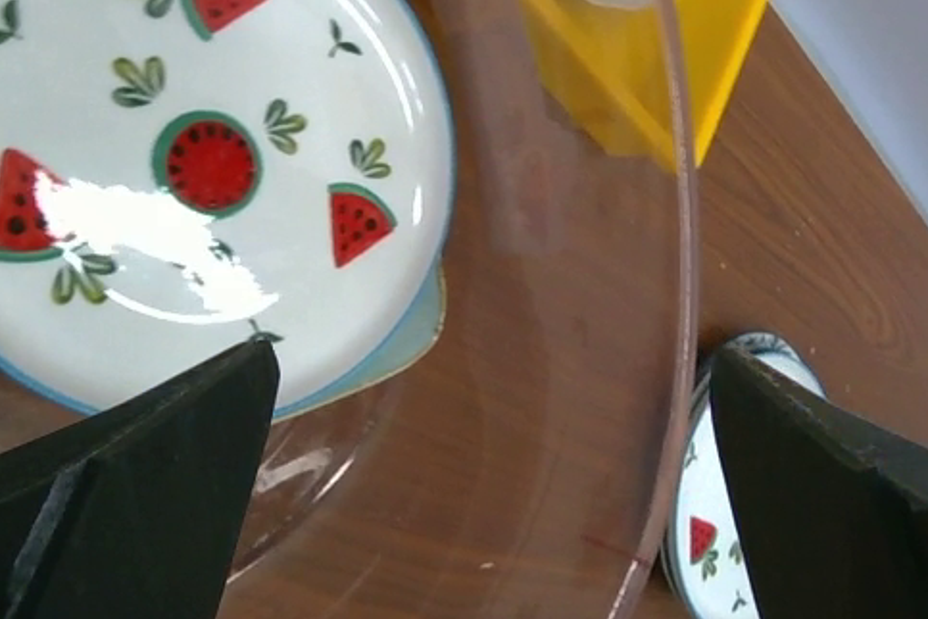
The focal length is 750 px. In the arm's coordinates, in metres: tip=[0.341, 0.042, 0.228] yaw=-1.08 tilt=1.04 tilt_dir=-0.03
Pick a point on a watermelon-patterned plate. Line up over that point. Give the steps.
Watermelon-patterned plate: at (179, 129)
Spot straight below the gripper: (197, 296)
Gap right in the picture ~ -0.007 m
Gap up in the picture ~ 0.063 m
Picture right, in the arm's axes = (cos(yaw), sin(yaw)) = (cos(-1.08), sin(-1.08)) = (0.471, -0.882)
Picture up, in the arm's axes = (-sin(yaw), cos(yaw)) = (0.882, 0.471)
Move = gap right * picture right + gap up * picture up = -0.007 * (0.471, -0.882) + 0.063 * (0.882, 0.471) = (0.052, 0.036) m
New position = tip + move = (0.341, 0.042) + (0.052, 0.036) = (0.393, 0.078) m
Length of the move = sqrt(0.052**2 + 0.036**2) = 0.063 m
Lined up already (within 0.02 m)? 0.063 >= 0.02, so no
